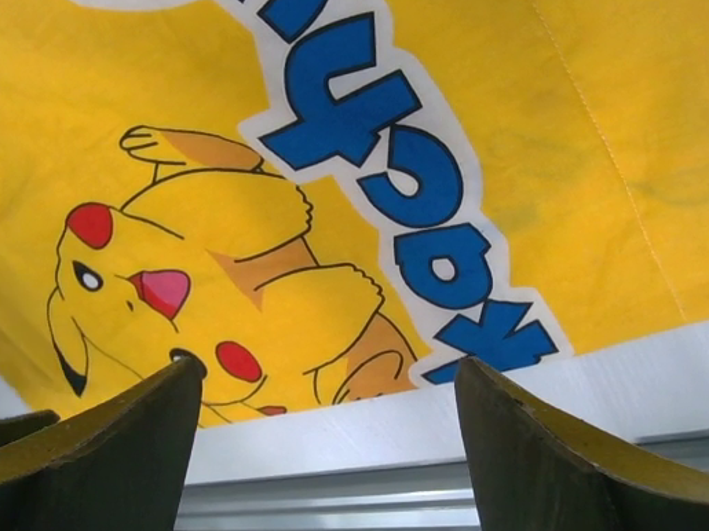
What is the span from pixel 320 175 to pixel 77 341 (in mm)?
259

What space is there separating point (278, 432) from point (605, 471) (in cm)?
32.6

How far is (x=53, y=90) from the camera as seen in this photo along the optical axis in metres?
0.259

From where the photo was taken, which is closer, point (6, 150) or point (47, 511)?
point (47, 511)

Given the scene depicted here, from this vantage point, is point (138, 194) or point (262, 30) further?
point (138, 194)

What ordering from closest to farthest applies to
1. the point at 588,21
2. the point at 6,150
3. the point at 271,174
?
the point at 588,21 < the point at 271,174 < the point at 6,150

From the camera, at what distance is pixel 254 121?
233mm

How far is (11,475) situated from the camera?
0.068 metres

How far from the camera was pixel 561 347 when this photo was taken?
0.252 meters

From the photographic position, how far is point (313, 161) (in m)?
0.235

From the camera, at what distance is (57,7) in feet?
0.763

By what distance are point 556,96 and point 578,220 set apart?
5.0 centimetres

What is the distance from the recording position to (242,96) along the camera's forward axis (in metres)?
0.228

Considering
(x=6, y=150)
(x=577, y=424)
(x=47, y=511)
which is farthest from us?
(x=6, y=150)

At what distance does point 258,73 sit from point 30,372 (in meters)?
0.365

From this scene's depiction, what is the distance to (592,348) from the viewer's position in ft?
0.809

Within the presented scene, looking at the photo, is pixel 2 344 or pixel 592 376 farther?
pixel 2 344

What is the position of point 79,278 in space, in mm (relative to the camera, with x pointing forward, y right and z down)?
(341, -177, 8)

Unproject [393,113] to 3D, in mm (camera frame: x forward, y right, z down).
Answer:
(212, 15, -59)

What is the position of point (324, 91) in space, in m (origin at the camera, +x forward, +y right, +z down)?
(0.215, -0.012, -0.068)

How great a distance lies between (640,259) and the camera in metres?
0.215

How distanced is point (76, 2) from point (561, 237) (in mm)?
225

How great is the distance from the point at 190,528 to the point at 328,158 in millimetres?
460
